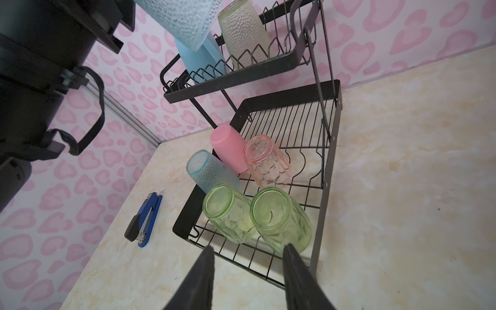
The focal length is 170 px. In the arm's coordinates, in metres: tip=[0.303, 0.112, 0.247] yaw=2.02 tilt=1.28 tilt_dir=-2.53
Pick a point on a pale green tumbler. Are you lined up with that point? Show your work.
Pale green tumbler: at (241, 32)
Going straight down, the gripper lands at: (326, 303)
Offset right in the picture ≈ 0.016 m (measured in the arm's xy plane; from this camera angle, the point appears left of the landing spot)
Offset up in the picture ≈ 0.280 m
Picture right, in the arm's axes = (cos(yaw), sin(yaw)) = (cos(2.02), sin(2.02)) = (-0.434, 0.901)
Picture up, in the arm's axes = (-sin(yaw), cos(yaw)) = (-0.901, -0.434)
Move = offset right * picture right + offset up * picture up = 0.016 * (-0.434, 0.901) + 0.280 * (-0.901, -0.434) = (-0.259, -0.107) m
Target = tip + move = (0.303, 0.112) + (-0.259, -0.107) = (0.044, 0.005) m
Distance to move = sqrt((-0.259)^2 + (-0.107)^2) = 0.280 m
Lined up (within 0.02 m)? 0.280 >= 0.02, so no
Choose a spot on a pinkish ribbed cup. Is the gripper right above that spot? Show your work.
Pinkish ribbed cup: at (265, 161)
Going straight down, the gripper lands at: (326, 303)
Offset right in the picture ≈ -0.025 m
Offset up in the picture ≈ 0.176 m
Picture right, in the arm's axes = (cos(yaw), sin(yaw)) = (cos(2.02), sin(2.02)) = (-0.434, 0.901)
Picture up, in the arm's axes = (-sin(yaw), cos(yaw)) = (-0.901, -0.434)
Move = offset right * picture right + offset up * picture up = -0.025 * (-0.434, 0.901) + 0.176 * (-0.901, -0.434) = (-0.148, -0.099) m
Target = tip + move = (0.303, 0.112) + (-0.148, -0.099) = (0.155, 0.013) m
Distance to move = sqrt((-0.148)^2 + (-0.099)^2) = 0.178 m
Lined up (within 0.02 m)? 0.178 >= 0.02, so no
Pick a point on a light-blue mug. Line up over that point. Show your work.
Light-blue mug: at (198, 59)
Going straight down, the gripper lands at: (326, 303)
Offset right in the picture ≈ -0.080 m
Offset up in the picture ≈ 0.320 m
Picture right, in the arm's axes = (cos(yaw), sin(yaw)) = (cos(2.02), sin(2.02)) = (-0.434, 0.901)
Picture up, in the arm's axes = (-sin(yaw), cos(yaw)) = (-0.901, -0.434)
Move = offset right * picture right + offset up * picture up = -0.080 * (-0.434, 0.901) + 0.320 * (-0.901, -0.434) = (-0.254, -0.211) m
Target = tip + move = (0.303, 0.112) + (-0.254, -0.211) = (0.049, -0.099) m
Distance to move = sqrt((-0.254)^2 + (-0.211)^2) = 0.330 m
Lined up to begin with (within 0.02 m)? 0.330 >= 0.02, so no
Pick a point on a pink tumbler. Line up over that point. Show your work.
Pink tumbler: at (228, 145)
Going straight down, the gripper lands at: (326, 303)
Offset right in the picture ≈ -0.102 m
Offset up in the picture ≈ 0.250 m
Picture right, in the arm's axes = (cos(yaw), sin(yaw)) = (cos(2.02), sin(2.02)) = (-0.434, 0.901)
Picture up, in the arm's axes = (-sin(yaw), cos(yaw)) = (-0.901, -0.434)
Move = offset right * picture right + offset up * picture up = -0.102 * (-0.434, 0.901) + 0.250 * (-0.901, -0.434) = (-0.181, -0.200) m
Target = tip + move = (0.303, 0.112) + (-0.181, -0.200) = (0.122, -0.088) m
Distance to move = sqrt((-0.181)^2 + (-0.200)^2) = 0.270 m
Lined up to begin with (within 0.02 m)? 0.270 >= 0.02, so no
